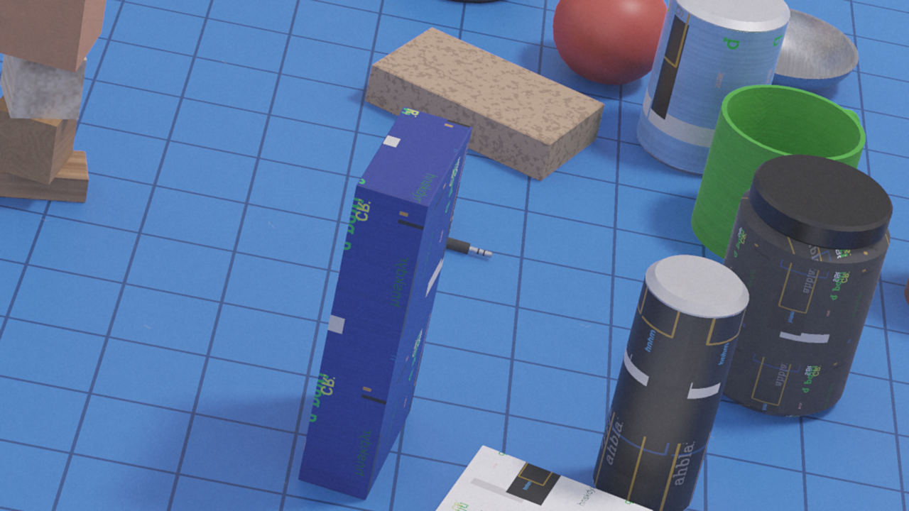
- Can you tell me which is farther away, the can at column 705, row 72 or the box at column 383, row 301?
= can
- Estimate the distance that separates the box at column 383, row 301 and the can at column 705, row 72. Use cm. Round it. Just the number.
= 43
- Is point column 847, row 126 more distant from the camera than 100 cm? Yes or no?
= Yes.
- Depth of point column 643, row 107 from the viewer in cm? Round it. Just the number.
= 186
